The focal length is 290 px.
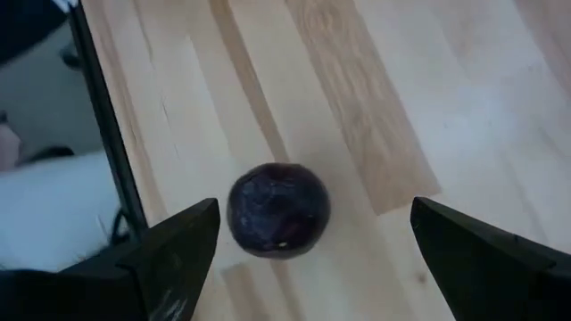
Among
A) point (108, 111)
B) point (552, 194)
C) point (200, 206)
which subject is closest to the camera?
point (200, 206)

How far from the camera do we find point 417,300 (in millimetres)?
192

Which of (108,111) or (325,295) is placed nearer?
(325,295)

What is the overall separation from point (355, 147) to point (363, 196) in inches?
1.39

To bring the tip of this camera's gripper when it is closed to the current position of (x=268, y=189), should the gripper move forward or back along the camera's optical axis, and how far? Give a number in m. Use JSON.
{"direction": "forward", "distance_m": 0.060}

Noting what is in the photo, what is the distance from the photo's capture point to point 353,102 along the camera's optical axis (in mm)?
210

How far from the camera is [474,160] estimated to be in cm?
18.7

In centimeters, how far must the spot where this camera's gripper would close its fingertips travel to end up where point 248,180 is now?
7.4

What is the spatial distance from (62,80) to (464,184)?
1889 millimetres

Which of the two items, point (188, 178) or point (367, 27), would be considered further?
point (188, 178)

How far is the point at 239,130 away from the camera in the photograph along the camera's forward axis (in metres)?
0.234

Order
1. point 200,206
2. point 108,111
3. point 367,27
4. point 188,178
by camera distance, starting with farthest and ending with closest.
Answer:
1. point 108,111
2. point 188,178
3. point 367,27
4. point 200,206

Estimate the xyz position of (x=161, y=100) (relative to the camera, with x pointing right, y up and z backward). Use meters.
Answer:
(-0.113, 0.055, -0.257)

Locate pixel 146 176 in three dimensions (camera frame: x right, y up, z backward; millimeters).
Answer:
(-127, -12, -258)

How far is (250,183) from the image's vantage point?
0.567 feet

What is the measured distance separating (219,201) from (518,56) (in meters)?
0.231

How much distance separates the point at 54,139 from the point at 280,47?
1.747 metres

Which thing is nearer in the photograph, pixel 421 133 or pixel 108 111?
pixel 421 133

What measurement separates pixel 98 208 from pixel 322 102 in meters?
0.455

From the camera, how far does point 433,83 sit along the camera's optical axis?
19.5 centimetres

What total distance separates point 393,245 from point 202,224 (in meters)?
0.152

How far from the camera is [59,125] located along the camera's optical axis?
148.6 cm

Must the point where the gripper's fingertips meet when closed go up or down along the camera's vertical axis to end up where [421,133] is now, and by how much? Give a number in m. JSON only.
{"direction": "up", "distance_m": 0.038}

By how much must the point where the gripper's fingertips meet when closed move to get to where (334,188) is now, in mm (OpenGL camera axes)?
(22, -1, -102)

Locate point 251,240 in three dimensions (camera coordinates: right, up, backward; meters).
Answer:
(-0.022, -0.046, -0.171)

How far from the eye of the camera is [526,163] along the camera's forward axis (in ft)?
0.584

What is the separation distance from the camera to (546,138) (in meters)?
0.176
